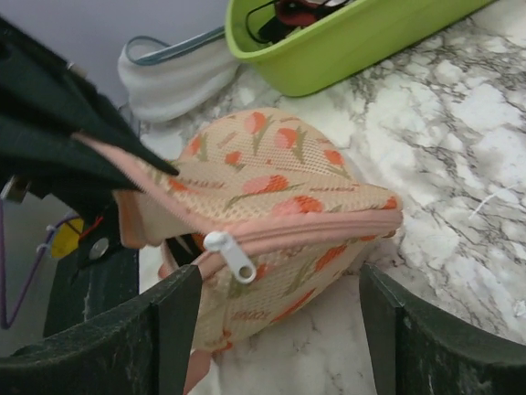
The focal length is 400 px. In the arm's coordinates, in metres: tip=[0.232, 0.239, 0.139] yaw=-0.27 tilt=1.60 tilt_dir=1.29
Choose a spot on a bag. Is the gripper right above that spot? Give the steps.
Bag: pixel (265, 194)
Where the gripper would land: (375, 382)
Gap right in the picture ≈ -0.007 m
Gap up in the picture ≈ 0.043 m
Picture right, in the arm's axes = (cos(yaw), sin(yaw)) = (cos(-0.27), sin(-0.27)) = (0.964, -0.267)
Picture up, in the arm's axes = (-sin(yaw), cos(yaw)) = (0.267, 0.964)
Move = gap right × picture right + gap up × picture up = -0.007 × (0.964, -0.267) + 0.043 × (0.267, 0.964) = (0.005, 0.043) m
Goal = tip + move = (0.232, 0.239) + (0.005, 0.043) = (0.237, 0.282) m
Length of the move = √(0.005² + 0.043²) = 0.043 m
Lined up (within 0.02 m)? 0.043 ≥ 0.02, so no
